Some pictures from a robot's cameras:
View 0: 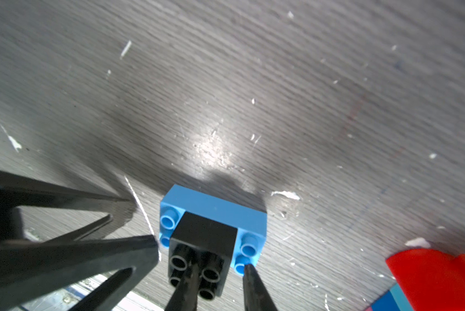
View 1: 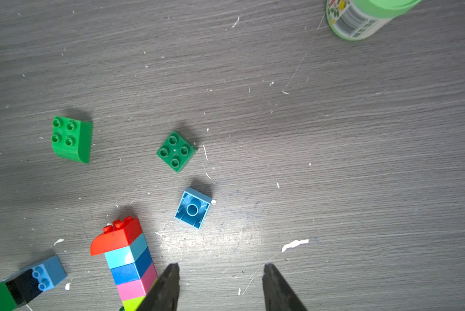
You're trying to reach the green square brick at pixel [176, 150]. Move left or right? Left
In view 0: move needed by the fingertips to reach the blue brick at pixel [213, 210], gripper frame Left: 0.007 m; up: 0.019 m; forward: 0.023 m
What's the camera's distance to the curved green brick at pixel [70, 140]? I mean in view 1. 0.205 m
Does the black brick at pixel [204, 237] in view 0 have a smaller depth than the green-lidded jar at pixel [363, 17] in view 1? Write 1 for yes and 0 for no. 1
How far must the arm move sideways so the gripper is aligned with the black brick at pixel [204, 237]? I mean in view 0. Left: 0.011 m
